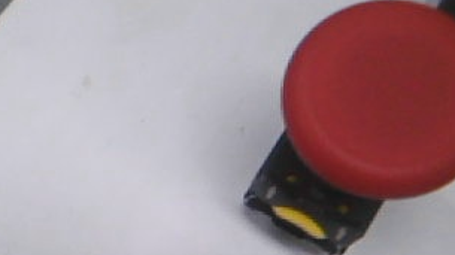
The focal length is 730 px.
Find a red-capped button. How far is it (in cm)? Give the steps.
Position in the image: (390, 96)
Opposite edges: (389, 0), (389, 197)
Size in the image = 197 − 0 = 197 px
Physical size ≈ 3.8 cm
Distance = focal length × physical size ÷ size in the image = 730 × 3.8 ÷ 197 = 14.1 cm
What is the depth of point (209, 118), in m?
0.214
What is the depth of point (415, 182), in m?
0.131
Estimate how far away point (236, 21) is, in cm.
22.0
